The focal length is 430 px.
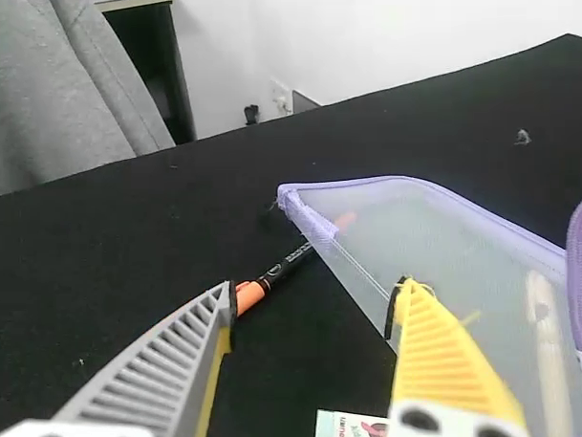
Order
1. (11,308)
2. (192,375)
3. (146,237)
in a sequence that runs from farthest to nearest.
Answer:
(146,237) > (11,308) > (192,375)

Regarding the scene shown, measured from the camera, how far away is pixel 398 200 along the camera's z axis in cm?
33.7

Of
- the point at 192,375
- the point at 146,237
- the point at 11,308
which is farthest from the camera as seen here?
the point at 146,237

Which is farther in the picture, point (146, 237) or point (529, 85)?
point (529, 85)

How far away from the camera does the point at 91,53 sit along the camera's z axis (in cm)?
50.0

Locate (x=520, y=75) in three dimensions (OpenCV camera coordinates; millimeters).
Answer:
(277, -173, 535)

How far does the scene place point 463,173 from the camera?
375 millimetres

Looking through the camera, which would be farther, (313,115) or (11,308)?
(313,115)

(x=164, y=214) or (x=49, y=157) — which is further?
(x=49, y=157)

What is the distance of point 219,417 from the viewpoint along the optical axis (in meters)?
0.215

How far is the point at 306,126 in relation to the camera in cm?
46.0

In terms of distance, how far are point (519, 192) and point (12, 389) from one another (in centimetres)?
36.8

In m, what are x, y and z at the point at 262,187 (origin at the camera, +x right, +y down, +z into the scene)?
(-0.025, -0.026, 0.374)

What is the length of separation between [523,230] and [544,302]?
61mm

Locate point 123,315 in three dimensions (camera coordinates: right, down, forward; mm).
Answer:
(-104, 60, 269)

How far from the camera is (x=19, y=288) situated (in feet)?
0.958

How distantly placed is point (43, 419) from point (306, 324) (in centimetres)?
14.5

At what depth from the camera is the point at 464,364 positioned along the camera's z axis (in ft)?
0.314

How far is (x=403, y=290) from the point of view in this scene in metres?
0.127

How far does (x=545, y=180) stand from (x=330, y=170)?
0.174 metres

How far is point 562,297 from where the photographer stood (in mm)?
258

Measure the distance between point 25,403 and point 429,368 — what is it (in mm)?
221
